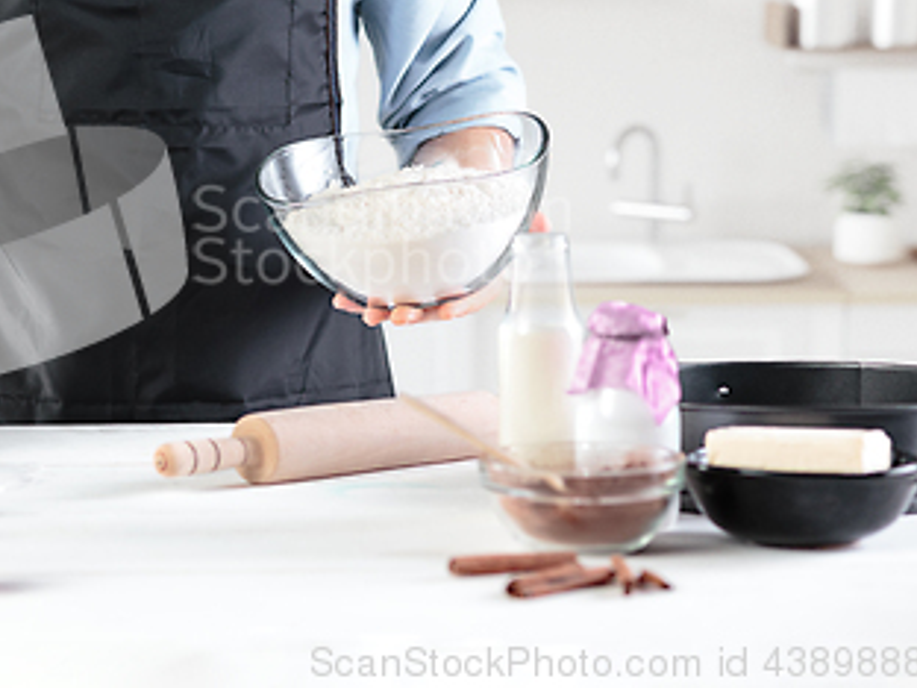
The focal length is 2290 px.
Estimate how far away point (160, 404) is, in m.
1.89
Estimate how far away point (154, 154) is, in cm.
191.9
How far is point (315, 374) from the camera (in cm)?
194.4
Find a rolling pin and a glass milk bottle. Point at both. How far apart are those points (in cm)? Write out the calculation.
Rolling pin: pixel (336, 439), depth ≈ 162.7 cm
Glass milk bottle: pixel (539, 345), depth ≈ 150.8 cm
Difference across the image ≈ 14.7 cm
Depth difference = 162.7 − 150.8 = 11.9 cm
Total distance = √(difference across the image² + depth difference²) = √(14.7² + 11.9²) = 18.9 cm
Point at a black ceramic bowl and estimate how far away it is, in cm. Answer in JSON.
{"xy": [803, 501], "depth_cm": 142.3}
